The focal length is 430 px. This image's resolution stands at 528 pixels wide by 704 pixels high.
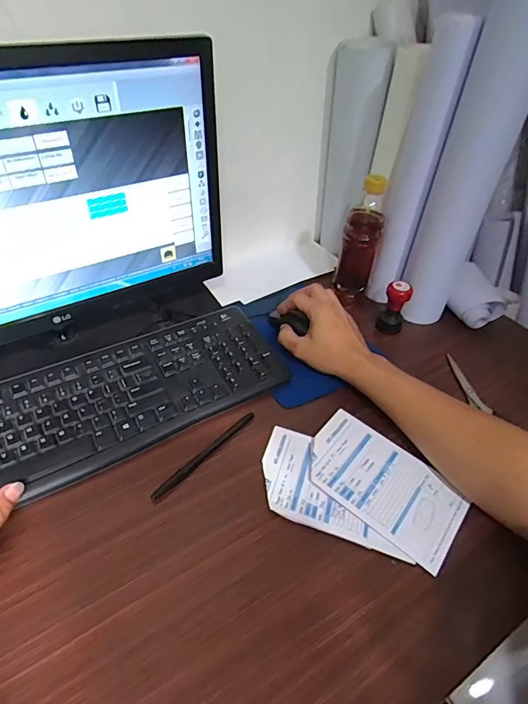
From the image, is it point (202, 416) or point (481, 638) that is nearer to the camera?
point (481, 638)

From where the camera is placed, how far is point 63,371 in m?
0.500

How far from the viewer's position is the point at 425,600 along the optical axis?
37.8 centimetres

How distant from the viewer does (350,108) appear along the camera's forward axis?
24.41 inches

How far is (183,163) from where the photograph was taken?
1.558 feet

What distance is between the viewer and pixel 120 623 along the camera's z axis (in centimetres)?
34.3

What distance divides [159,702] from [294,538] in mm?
160

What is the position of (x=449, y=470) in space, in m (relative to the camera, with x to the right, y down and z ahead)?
(0.192, 0.123, 0.455)

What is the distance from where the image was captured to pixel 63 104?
380mm

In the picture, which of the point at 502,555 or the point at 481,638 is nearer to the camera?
the point at 481,638

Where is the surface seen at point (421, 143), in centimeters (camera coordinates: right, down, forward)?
(19.7, -26.2, 54.3)

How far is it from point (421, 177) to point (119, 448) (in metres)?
0.501

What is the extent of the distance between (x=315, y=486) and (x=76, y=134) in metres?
0.420

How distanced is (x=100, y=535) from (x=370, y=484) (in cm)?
27.2

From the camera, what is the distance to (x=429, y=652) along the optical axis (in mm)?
351

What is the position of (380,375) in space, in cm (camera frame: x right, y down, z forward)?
(13.5, 2.7, 50.4)

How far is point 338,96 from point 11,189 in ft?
1.557

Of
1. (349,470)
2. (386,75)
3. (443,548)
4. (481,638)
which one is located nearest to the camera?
(481,638)

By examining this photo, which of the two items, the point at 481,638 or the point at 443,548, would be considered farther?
the point at 443,548

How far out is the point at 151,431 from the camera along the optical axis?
1.535ft

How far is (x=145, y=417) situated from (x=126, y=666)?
8.89 inches

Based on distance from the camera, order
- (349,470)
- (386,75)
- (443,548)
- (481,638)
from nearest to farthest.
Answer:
(481,638)
(443,548)
(349,470)
(386,75)

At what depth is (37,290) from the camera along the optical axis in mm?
461
